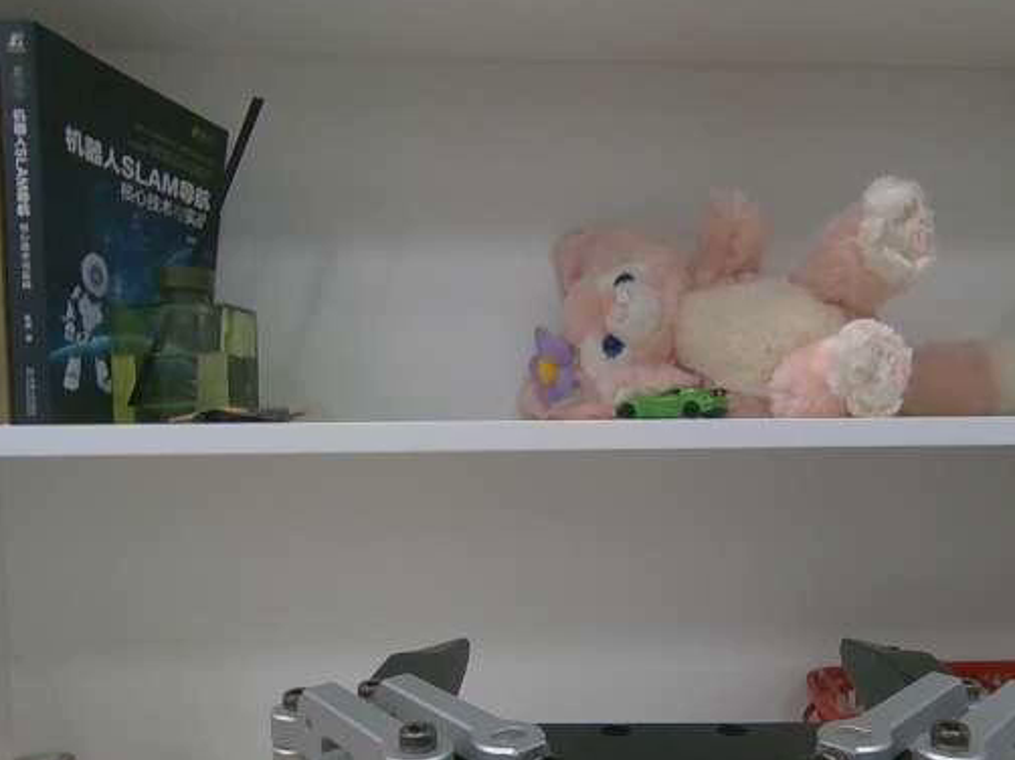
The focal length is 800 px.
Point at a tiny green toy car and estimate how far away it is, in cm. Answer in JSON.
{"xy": [686, 401], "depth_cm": 55.3}
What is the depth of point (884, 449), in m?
0.744
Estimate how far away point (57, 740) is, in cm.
70.9
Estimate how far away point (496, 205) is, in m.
0.706
